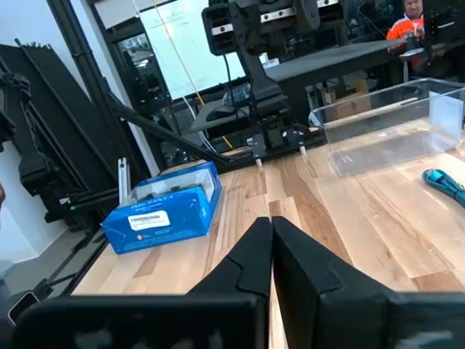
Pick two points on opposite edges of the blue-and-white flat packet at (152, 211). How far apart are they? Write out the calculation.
Actual size ≈ 21.8 cm
Edge pixels: (101, 224), (220, 194)
Size in pixels = √((220 - 101)² + (224 - 194)²) = 123 px
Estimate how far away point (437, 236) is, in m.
0.348
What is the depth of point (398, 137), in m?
0.515
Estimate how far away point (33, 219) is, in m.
2.700
